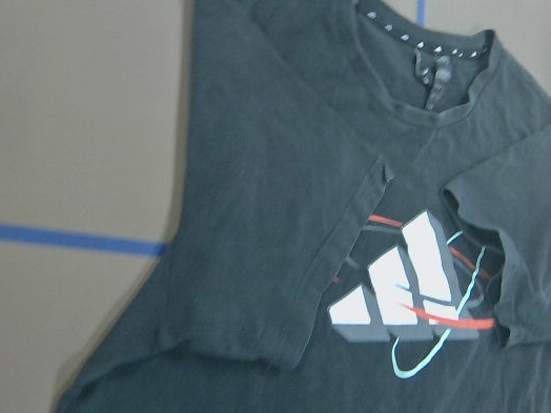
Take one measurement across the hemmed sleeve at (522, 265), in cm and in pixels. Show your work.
Real span ≈ 19.5 cm
Edge pixels: (506, 148), (533, 342)
Apparent span = sqrt((533 - 506)^2 + (342 - 148)^2) = 196 px
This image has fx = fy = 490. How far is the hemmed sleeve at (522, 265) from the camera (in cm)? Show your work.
Distance = focal length * real span / apparent span = 490 * 19.5 / 196 = 48.8 cm
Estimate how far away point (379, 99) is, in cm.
42.5
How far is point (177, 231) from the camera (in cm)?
32.7
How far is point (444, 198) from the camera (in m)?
0.457
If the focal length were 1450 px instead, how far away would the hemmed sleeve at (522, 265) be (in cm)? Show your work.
Distance = focal length * real span / apparent span = 1450 * 19.5 / 196 = 144.3 cm
